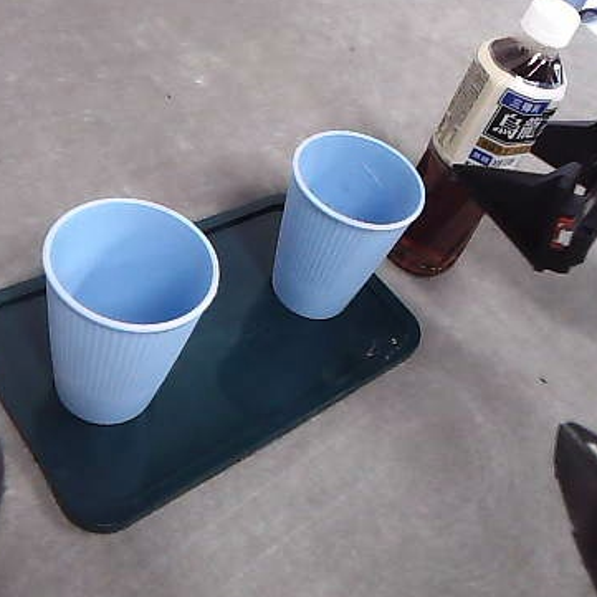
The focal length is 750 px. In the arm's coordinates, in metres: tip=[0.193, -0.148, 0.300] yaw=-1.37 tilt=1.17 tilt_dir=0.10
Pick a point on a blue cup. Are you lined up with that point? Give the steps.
Blue cup: at (131, 268)
Where the gripper would land, going straight down: below the image
Error right in the image ≈ -0.041 m
Error up in the image ≈ 0.225 m
Image right, in the arm's axes = (cos(yaw), sin(yaw)) = (cos(-1.37), sin(-1.37)) = (0.199, -0.980)
Image up, in the arm's axes = (-sin(yaw), cos(yaw)) = (0.980, 0.199)
Move = error right × image right + error up × image up = -0.041 × (0.199, -0.980) + 0.225 × (0.980, 0.199) = (0.212, 0.085) m
Goal = tip + move = (0.193, -0.148) + (0.212, 0.085) = (0.405, -0.063) m
Distance to move = √(0.212² + 0.085²) = 0.228 m
Lined up (within 0.02 m)? 0.228 ≥ 0.02, so no
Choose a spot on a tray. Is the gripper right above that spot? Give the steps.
Tray: at (260, 367)
Where the gripper would land, going straight down: below the image
Error right in the image ≈ 0.046 m
Error up in the image ≈ 0.227 m
Image right, in the arm's axes = (cos(yaw), sin(yaw)) = (cos(-1.37), sin(-1.37)) = (0.199, -0.980)
Image up, in the arm's axes = (-sin(yaw), cos(yaw)) = (0.980, 0.199)
Move = error right × image right + error up × image up = 0.046 × (0.199, -0.980) + 0.227 × (0.980, 0.199) = (0.232, 0.000) m
Goal = tip + move = (0.193, -0.148) + (0.232, 0.000) = (0.425, -0.148) m
Distance to move = √(0.232² + 0.000²) = 0.232 m
Lined up (within 0.02 m)? 0.232 ≥ 0.02, so no
